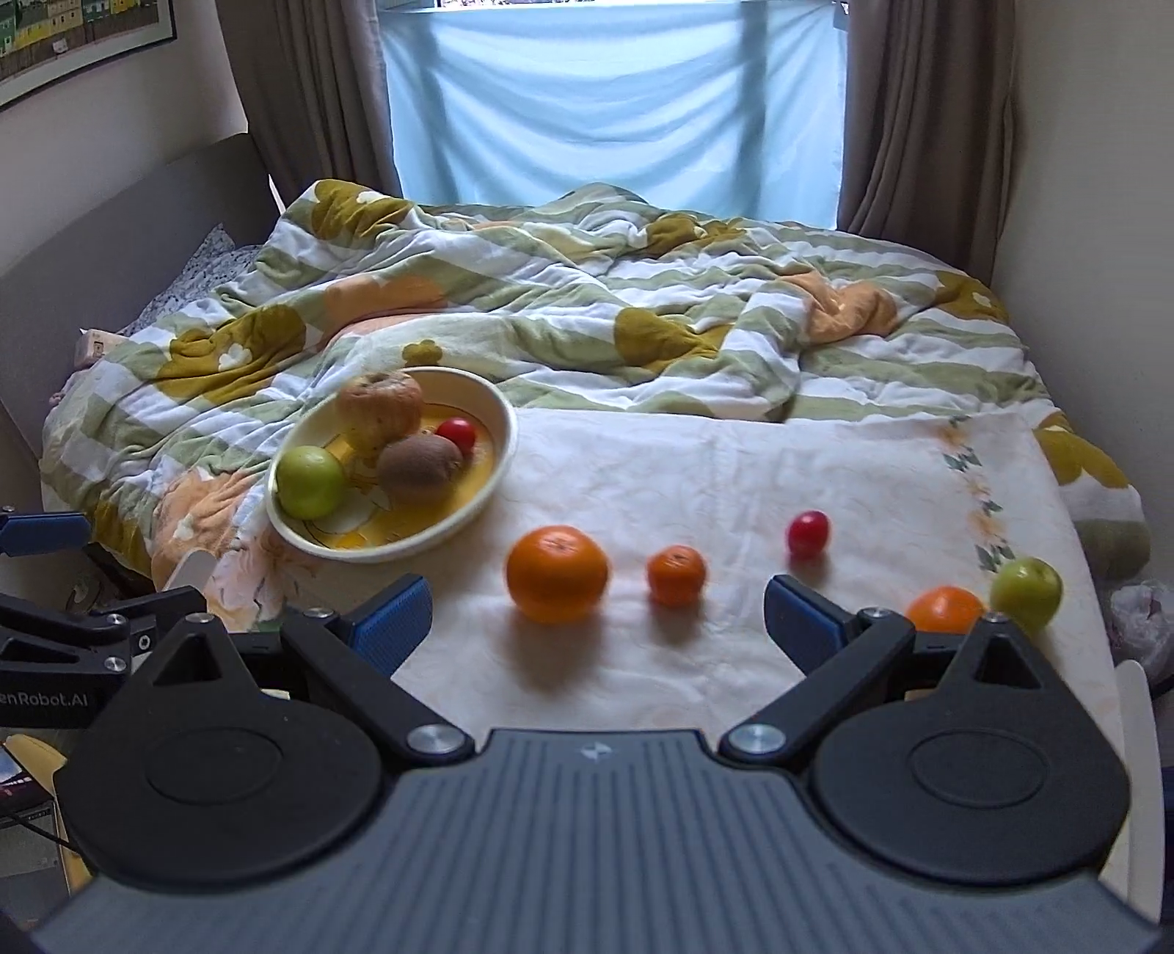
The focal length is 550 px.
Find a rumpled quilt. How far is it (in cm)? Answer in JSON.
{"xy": [588, 294], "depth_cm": 85.3}
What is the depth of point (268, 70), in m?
1.068
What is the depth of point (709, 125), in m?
1.263
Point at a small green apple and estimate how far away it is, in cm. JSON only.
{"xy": [1026, 584], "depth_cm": 24.2}
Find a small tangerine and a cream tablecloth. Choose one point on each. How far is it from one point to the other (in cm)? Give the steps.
Small tangerine: pixel (676, 574), depth ≈ 29.6 cm
Cream tablecloth: pixel (734, 470), depth ≈ 38.2 cm
Offset across the image ≈ 7.8 cm
Depth offset = 38.2 - 29.6 = 8.6 cm
Total distance = √(offset across the image² + depth offset²) = √(7.8² + 8.6²) = 11.6 cm
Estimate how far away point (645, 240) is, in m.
1.087
